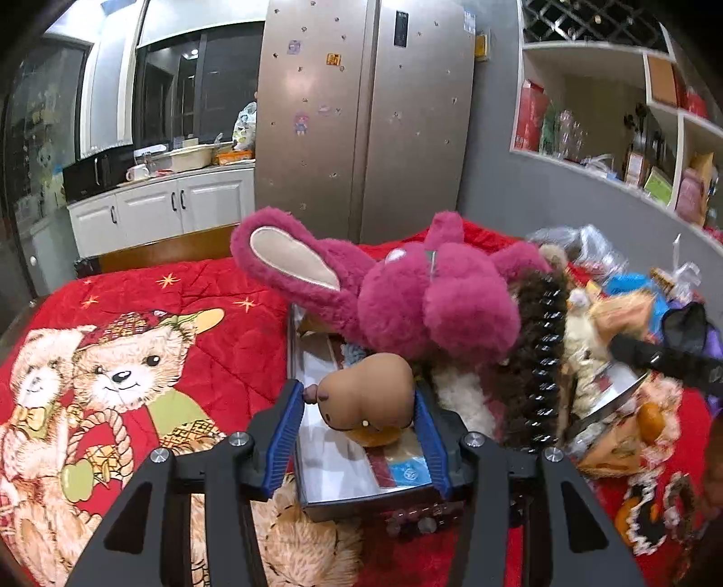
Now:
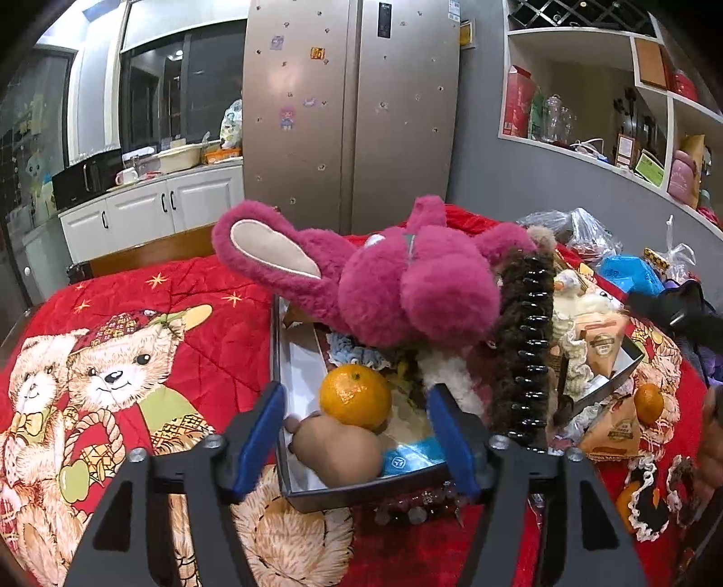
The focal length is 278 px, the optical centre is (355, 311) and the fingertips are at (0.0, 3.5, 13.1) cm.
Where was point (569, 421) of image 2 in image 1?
[573, 437]
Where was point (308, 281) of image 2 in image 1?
[328, 292]
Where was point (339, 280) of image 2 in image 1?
[359, 293]
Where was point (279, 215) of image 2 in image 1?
[299, 223]
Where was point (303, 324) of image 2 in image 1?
[317, 334]
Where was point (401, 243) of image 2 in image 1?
[423, 259]
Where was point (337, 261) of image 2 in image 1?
[355, 273]
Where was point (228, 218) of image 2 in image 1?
[248, 224]
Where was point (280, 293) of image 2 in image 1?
[299, 302]
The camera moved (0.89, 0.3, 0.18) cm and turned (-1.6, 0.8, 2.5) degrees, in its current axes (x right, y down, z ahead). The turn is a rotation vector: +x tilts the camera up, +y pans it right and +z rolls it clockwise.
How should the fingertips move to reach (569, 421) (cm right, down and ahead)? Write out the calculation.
In image 1: (573, 437)
Lens distortion: too large to triangulate
Depth by eye: about 14.1 cm
Right of the camera: about 15.0 cm
Down from the camera: about 7.7 cm
From the fingertips = (right, down, depth) - fingertips = (15.0, 7.7, 14.1) - (0.0, 3.5, 13.1) = (15.0, 4.2, 1.0) cm
Between the fingers? no
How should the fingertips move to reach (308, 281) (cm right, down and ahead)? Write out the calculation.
In image 1: (328, 292)
Lens distortion: small
Without the rotation = (328, 292) rotated by (1.6, -0.8, -2.5) degrees = (323, 285)
Shift in x = 323 - 308 = 15 px
Pixels from centre = 323 - 355 = -32 px
Depth = (focal length * move right - pixels from centre * move ahead) / shift = (278 * 0.89 - (-32) * 0.18) / 15 = (247.42 - (-5.76)) / 15 = 253.18 / 15 = 16.9 cm
Right of the camera = (x - centre x) * depth / focal length = (308 - 355) * 16.9 / 278 = -2.9 cm
Down from the camera = (y - centre y) * depth / focal length = (281 - 311) * 16.9 / 278 = -1.8 cm
From the fingertips = (right, down, depth) - fingertips = (-2.9, -1.8, 16.9) - (0.0, 3.5, 13.1) = (-2.9, -5.3, 3.8) cm
Between the fingers? no
